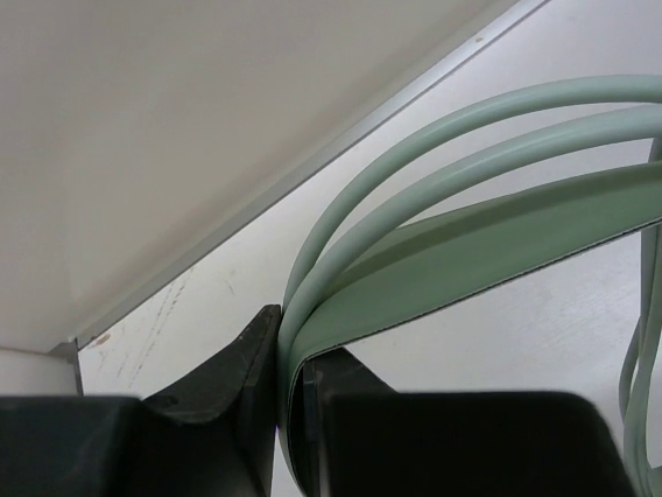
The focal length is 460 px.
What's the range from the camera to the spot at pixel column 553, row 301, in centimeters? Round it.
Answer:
40 cm
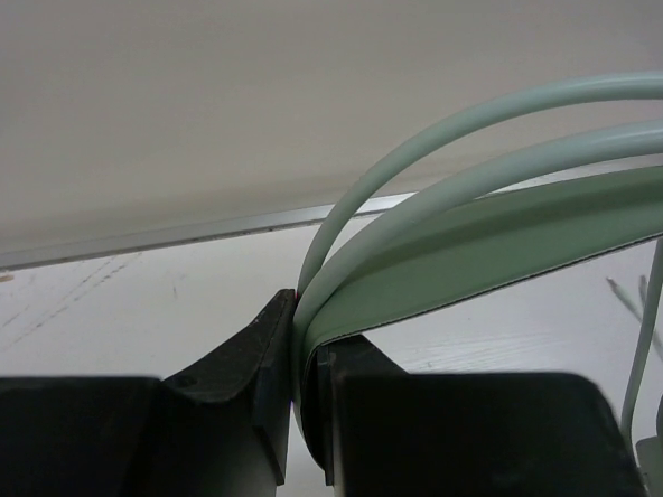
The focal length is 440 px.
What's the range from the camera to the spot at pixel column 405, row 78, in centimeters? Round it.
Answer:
45 cm
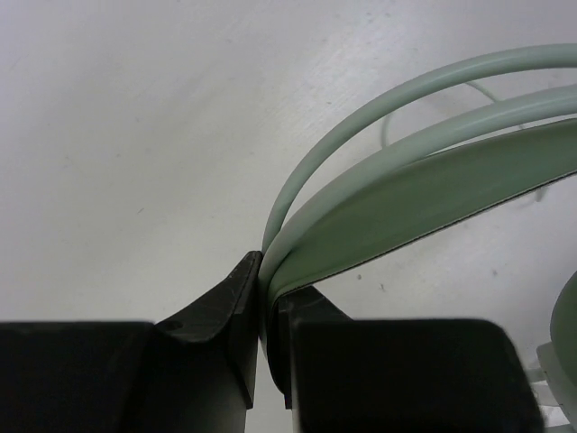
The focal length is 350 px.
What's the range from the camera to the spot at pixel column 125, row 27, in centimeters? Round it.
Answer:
37 cm
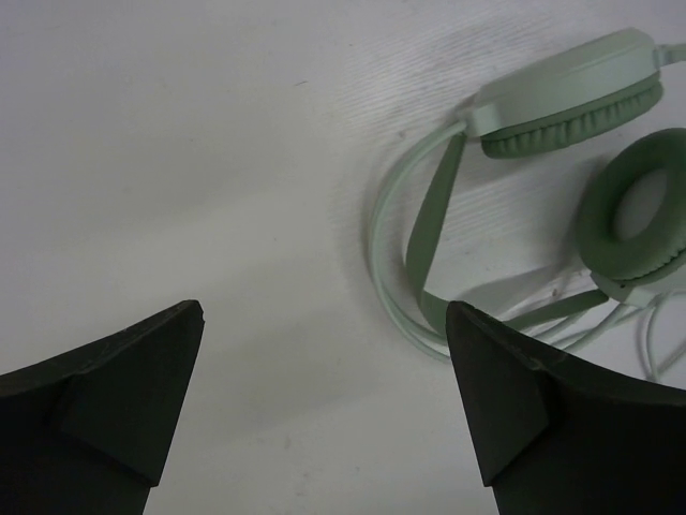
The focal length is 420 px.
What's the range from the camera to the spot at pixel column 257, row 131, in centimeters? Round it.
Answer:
31 cm
